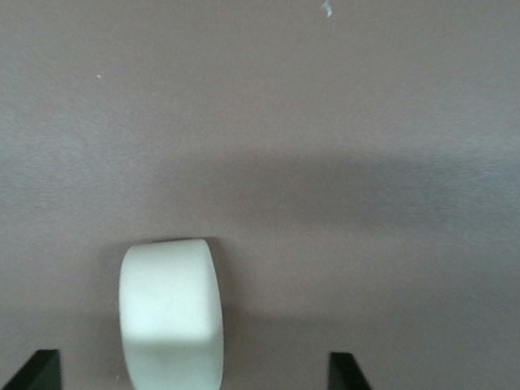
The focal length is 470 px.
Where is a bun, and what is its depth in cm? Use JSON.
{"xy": [171, 320], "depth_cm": 16.5}
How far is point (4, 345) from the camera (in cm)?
20.3
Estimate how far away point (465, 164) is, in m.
0.198
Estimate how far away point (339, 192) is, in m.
0.199
